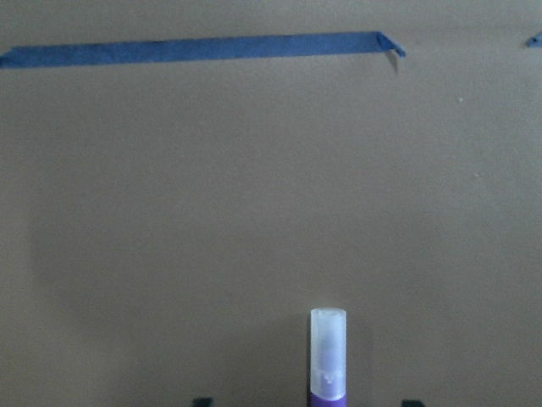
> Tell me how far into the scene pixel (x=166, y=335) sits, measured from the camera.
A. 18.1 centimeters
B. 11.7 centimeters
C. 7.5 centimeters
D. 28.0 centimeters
A. 18.1 centimeters
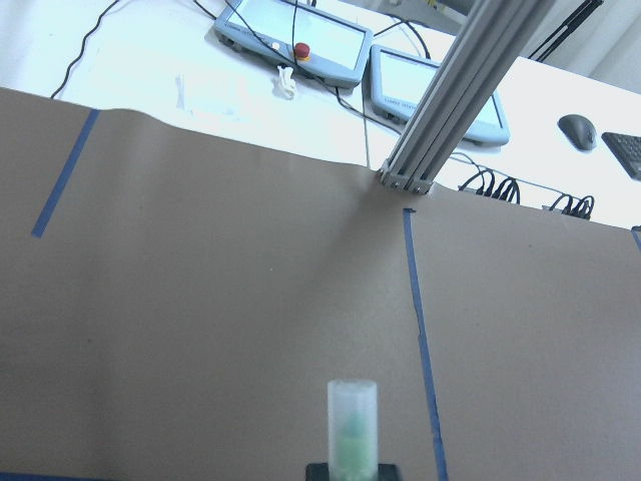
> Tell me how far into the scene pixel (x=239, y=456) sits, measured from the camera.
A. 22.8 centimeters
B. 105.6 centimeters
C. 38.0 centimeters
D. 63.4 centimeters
C. 38.0 centimeters
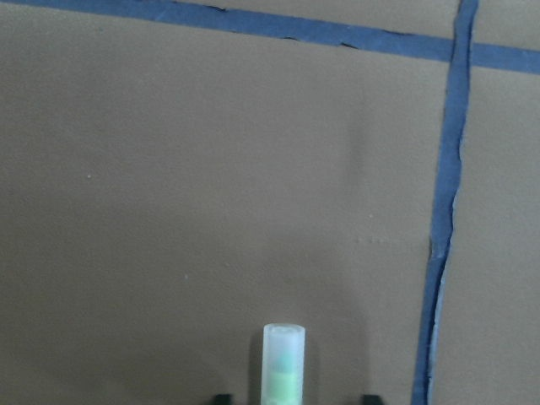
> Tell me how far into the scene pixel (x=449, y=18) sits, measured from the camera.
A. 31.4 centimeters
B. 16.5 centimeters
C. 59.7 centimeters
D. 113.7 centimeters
B. 16.5 centimeters
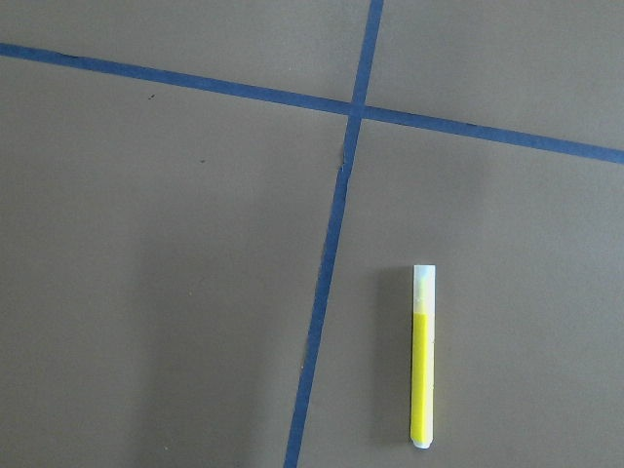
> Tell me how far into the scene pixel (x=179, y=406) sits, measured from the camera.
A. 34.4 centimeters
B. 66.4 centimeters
A. 34.4 centimeters
